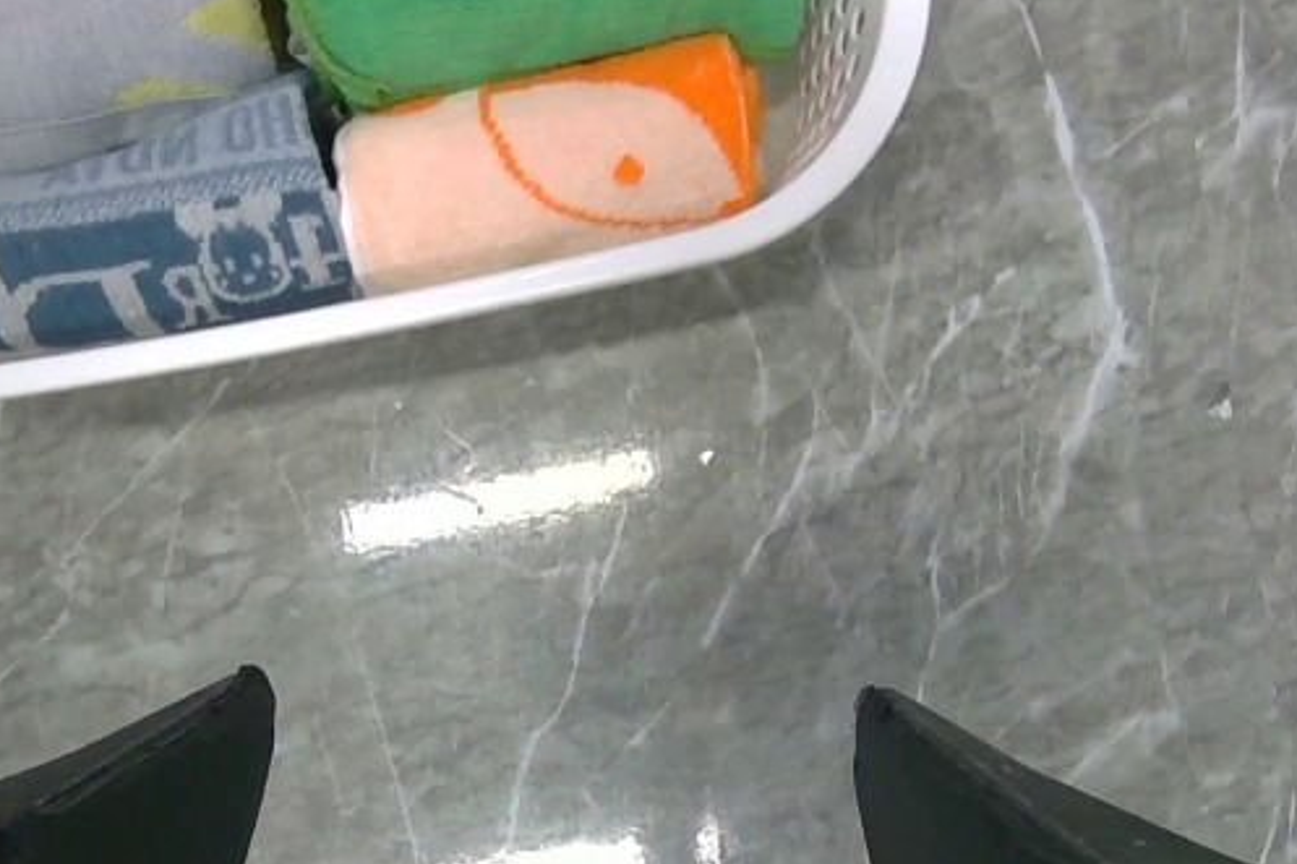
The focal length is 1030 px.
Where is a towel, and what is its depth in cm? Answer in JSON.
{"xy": [437, 22], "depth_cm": 29.4}
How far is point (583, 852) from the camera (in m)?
0.38
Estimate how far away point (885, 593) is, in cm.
36.2
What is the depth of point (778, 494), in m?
0.36
